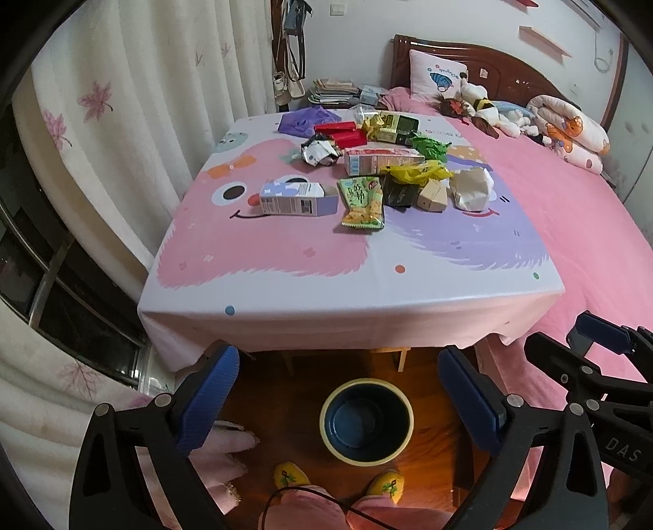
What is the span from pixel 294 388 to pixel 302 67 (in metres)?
1.624

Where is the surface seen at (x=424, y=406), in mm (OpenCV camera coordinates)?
(300, 428, 732)

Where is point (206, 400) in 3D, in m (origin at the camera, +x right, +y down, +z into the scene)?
(-0.048, 0.046, 0.078)

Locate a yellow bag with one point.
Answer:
(420, 171)

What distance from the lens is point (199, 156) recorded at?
21.63 inches

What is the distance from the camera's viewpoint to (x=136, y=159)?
0.321m

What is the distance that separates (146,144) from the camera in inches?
13.00

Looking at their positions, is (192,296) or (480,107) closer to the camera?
(192,296)

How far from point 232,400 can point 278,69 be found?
5.324 feet

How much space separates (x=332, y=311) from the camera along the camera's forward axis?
269 mm

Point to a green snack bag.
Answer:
[363, 201]

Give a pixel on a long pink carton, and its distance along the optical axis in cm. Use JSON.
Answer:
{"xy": [381, 159], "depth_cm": 39.2}

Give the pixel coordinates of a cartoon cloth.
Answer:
(285, 285)

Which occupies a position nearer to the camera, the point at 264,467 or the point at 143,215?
the point at 143,215

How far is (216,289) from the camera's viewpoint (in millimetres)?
281

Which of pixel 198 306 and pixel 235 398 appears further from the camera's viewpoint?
pixel 235 398

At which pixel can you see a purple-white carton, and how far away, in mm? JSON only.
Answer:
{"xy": [297, 199], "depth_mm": 339}

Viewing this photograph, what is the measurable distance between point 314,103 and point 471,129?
0.868 meters

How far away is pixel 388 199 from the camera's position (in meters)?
0.367

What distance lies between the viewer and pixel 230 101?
0.629 metres

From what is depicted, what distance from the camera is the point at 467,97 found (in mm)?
1050

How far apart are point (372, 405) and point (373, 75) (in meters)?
1.879
